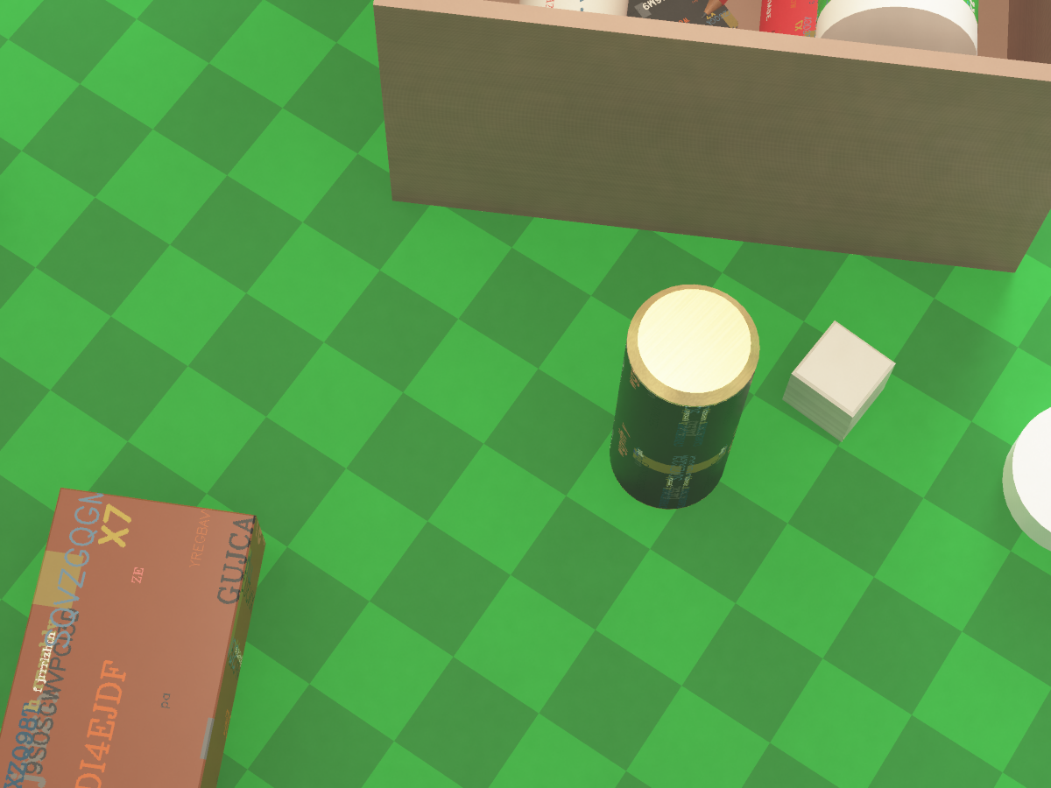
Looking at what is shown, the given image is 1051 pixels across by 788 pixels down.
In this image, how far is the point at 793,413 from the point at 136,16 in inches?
15.07

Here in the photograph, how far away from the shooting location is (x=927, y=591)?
899mm

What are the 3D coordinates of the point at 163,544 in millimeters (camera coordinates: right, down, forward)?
(-155, 64, 859)

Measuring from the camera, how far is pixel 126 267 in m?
0.95

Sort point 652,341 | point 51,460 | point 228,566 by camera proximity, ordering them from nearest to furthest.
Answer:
point 652,341 → point 228,566 → point 51,460

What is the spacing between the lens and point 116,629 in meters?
0.84

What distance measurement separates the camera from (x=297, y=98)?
98.9cm

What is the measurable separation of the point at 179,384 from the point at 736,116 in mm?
284

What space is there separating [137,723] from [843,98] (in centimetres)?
39.0

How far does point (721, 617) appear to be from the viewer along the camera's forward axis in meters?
0.89

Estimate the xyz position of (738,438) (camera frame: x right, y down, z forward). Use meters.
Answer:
(0.098, 0.020, 0.925)

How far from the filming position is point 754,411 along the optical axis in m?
0.93

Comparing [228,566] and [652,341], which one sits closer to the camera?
[652,341]

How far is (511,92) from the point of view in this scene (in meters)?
0.86

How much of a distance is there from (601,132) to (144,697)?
31.2 cm

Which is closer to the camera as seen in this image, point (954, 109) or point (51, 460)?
point (954, 109)

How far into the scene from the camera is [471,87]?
86.1cm
